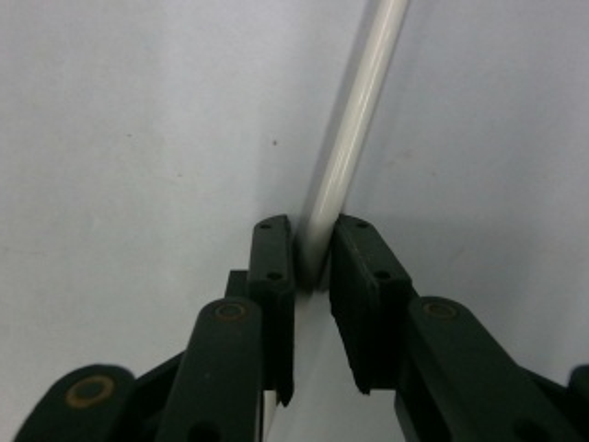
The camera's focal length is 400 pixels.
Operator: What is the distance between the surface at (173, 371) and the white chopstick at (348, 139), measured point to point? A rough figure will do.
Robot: 0.07 meters
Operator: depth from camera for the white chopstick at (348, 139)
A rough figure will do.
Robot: 0.10 meters
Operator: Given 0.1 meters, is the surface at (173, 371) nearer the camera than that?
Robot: yep
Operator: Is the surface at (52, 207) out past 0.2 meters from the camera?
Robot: nope
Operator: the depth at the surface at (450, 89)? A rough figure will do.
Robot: 0.10 meters
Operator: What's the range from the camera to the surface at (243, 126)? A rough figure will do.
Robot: 0.10 meters
